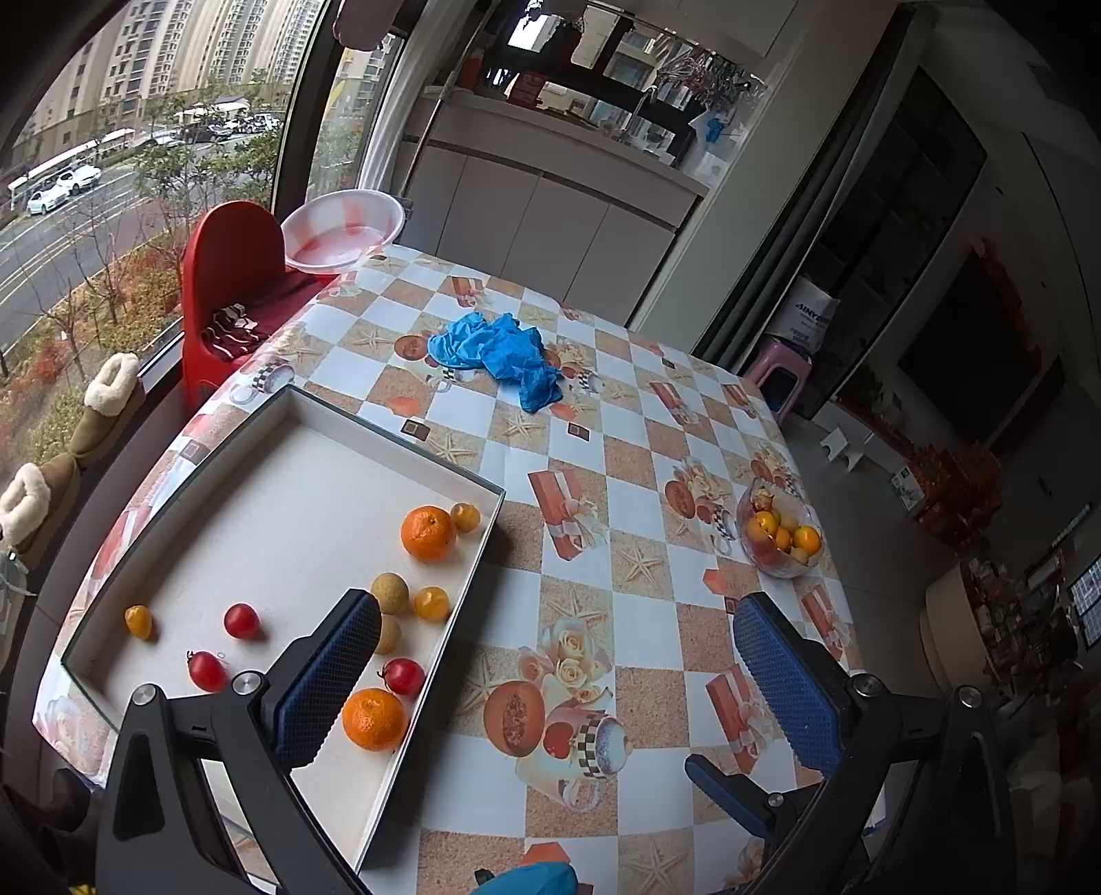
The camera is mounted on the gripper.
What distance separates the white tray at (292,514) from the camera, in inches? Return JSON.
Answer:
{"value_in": 10.5}
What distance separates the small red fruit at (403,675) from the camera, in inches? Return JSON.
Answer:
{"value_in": 8.5}
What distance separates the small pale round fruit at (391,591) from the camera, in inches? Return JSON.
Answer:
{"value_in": 9.6}
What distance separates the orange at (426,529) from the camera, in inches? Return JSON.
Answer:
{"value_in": 10.9}
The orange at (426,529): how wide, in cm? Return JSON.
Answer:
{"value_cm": 3.8}
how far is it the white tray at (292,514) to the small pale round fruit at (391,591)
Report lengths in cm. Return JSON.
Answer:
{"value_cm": 10.3}
